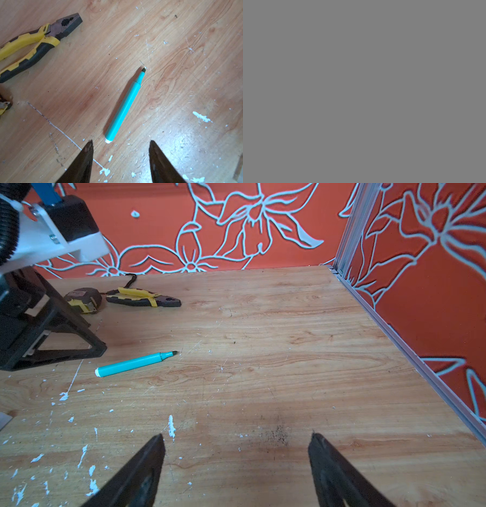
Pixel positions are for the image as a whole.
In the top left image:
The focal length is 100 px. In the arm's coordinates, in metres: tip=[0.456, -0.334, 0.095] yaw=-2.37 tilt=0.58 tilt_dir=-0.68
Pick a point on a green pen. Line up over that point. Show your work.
Green pen: at (124, 107)
Spot straight below the gripper: (121, 126)
Offset right in the image ~ 0.006 m
Offset up in the image ~ 0.029 m
Image right, in the arm's axes = (cos(yaw), sin(yaw)) = (cos(-2.37), sin(-2.37)) = (-0.717, -0.697)
Image up, in the arm's axes = (-sin(yaw), cos(yaw)) = (0.697, -0.717)
Move = offset right * image right + offset up * image up = 0.006 * (-0.717, -0.697) + 0.029 * (0.697, -0.717) = (0.016, -0.025) m
Target = tip + move = (0.456, -0.334) + (0.016, -0.025) = (0.472, -0.359) m
Length of the move = sqrt(0.016**2 + (-0.025)**2) = 0.030 m
Lined up already (within 0.02 m)? 0.030 >= 0.02, so no
